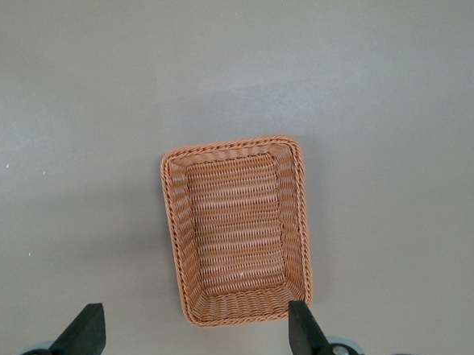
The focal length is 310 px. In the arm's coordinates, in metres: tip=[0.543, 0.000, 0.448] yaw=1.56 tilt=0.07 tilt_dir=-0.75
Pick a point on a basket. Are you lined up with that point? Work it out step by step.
Basket: pixel (234, 200)
Spot straight below the gripper: (220, 186)
Gap right in the picture ≈ 0.027 m
Gap up in the picture ≈ -0.027 m
Picture right, in the arm's axes = (cos(yaw), sin(yaw)) = (cos(1.56), sin(1.56)) = (0.011, 1.000)
Picture up, in the arm's axes = (-sin(yaw), cos(yaw)) = (-1.000, 0.011)
Move = gap right × picture right + gap up × picture up = 0.027 × (0.011, 1.000) + (-0.027) × (-1.000, 0.011) = (0.027, 0.027) m
New position = tip + move = (0.543, 0.000) + (0.027, 0.027) = (0.570, 0.027) m
Length of the move = √(0.027² + 0.027²) = 0.038 m
Lined up (within 0.02 m)? 0.038 ≥ 0.02, so no
